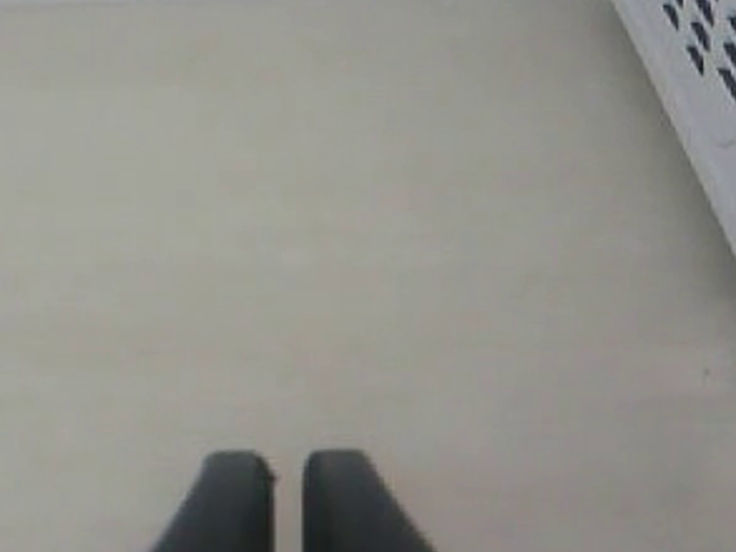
Q1. Find the distance between the surface at (606, 475) and the surface at (666, 292). Report lengths in mm. Roughly is fine. Number only.
A1. 97

Q2. Give the depth of the surface at (277, 367) relative to the camera. Report lengths in mm. Roughly is fine. Number only.
A2. 407

Q3. The surface at (259, 204) is how far from the surface at (277, 367)? Report lengths in mm. Roughly is fine. Number only.
A3. 99

Q4. is the surface at (523, 525) closer than 200 mm to the camera
Answer yes or no.
A4. No

Q5. Range to the surface at (259, 204)? Report lengths in mm. Roughly is fine. Number only.
A5. 485

Q6. Find the depth of the surface at (498, 249). Report lengths in mm. Roughly is fine. Number only.
A6. 464

Q7. The surface at (666, 292) is less than 700 mm from camera, true? Answer yes or no.
A7. Yes

Q8. The surface at (541, 397) — depth? Report lengths in mm. Roughly is fine. Number only.
A8. 398

